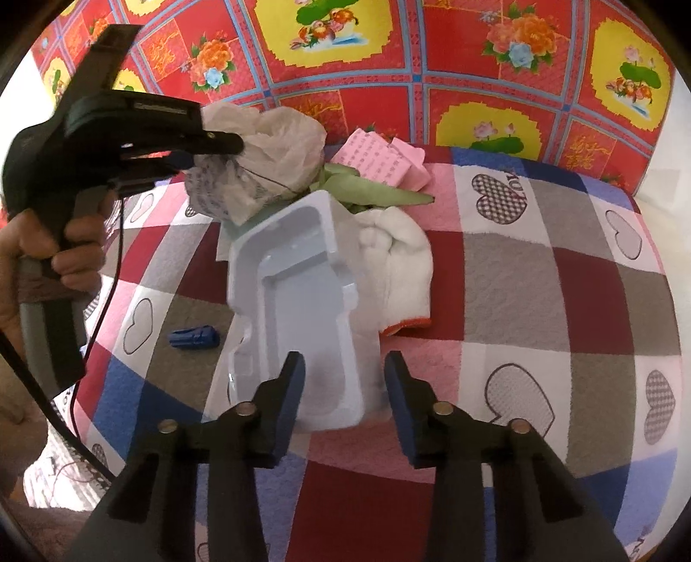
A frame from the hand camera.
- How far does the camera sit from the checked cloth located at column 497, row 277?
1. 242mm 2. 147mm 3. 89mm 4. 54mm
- 2. 147mm
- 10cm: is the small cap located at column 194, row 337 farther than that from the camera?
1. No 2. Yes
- 2. Yes
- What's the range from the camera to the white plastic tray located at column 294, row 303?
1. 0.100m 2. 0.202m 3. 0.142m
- 3. 0.142m
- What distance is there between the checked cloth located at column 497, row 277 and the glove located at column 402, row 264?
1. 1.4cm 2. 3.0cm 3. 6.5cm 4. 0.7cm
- 3. 6.5cm
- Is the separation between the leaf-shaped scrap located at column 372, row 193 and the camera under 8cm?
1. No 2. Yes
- 1. No
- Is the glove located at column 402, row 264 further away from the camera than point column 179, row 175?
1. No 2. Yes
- 1. No
